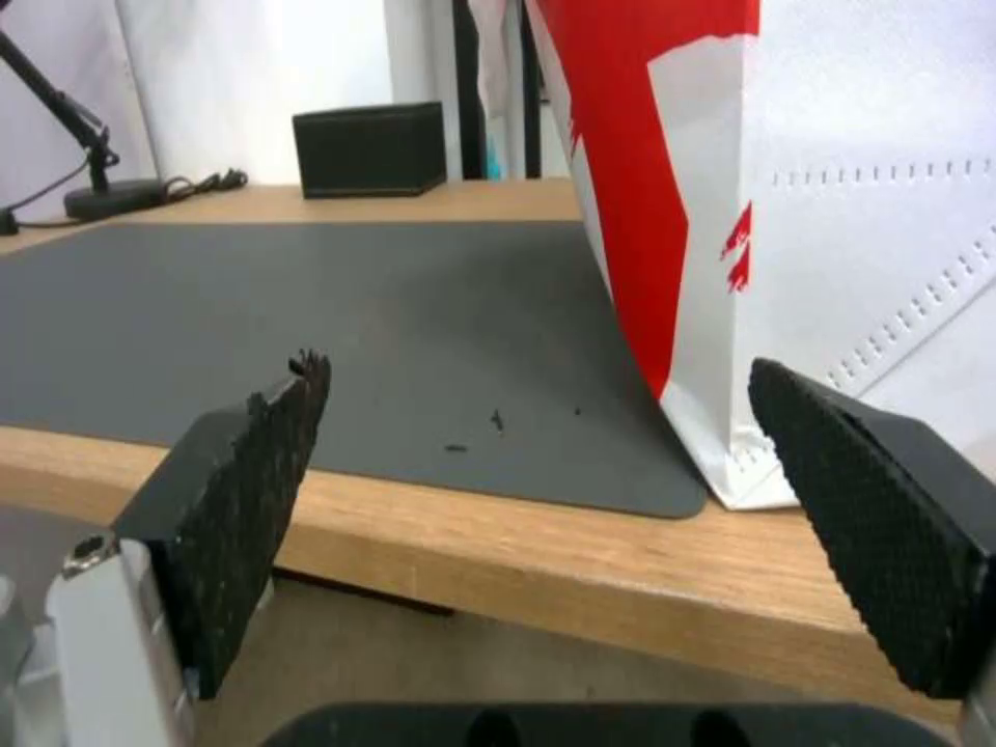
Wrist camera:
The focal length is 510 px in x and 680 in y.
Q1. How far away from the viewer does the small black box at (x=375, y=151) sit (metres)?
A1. I'd say 0.754 m.

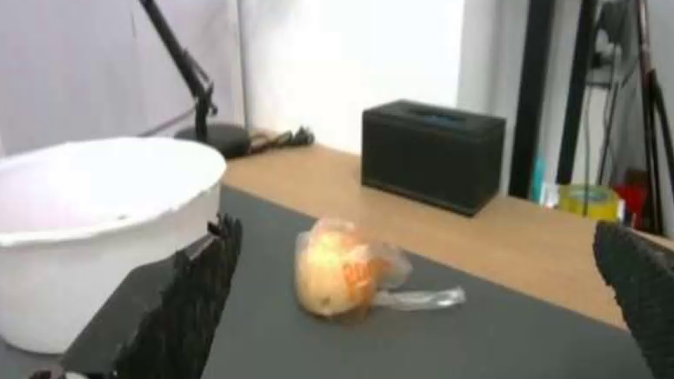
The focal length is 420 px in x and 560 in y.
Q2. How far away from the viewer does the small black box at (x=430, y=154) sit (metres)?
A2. I'd say 0.631 m.

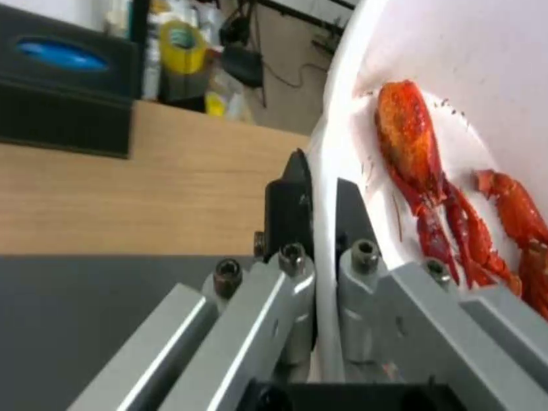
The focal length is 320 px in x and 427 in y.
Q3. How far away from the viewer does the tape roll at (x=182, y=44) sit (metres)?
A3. I'd say 0.904 m.

